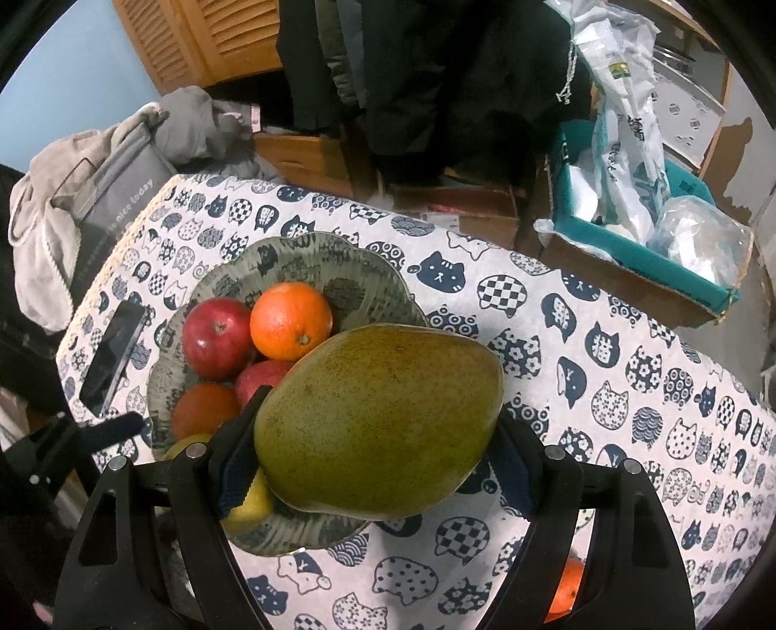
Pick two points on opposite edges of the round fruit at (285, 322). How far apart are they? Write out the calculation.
True size ≈ 6.3 cm
Edges: (254, 345), (322, 295)
Size in pixels = √((322 - 254)² + (345 - 295)²) = 84 px
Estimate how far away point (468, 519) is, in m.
0.15
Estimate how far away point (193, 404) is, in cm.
18.6
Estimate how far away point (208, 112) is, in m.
0.53
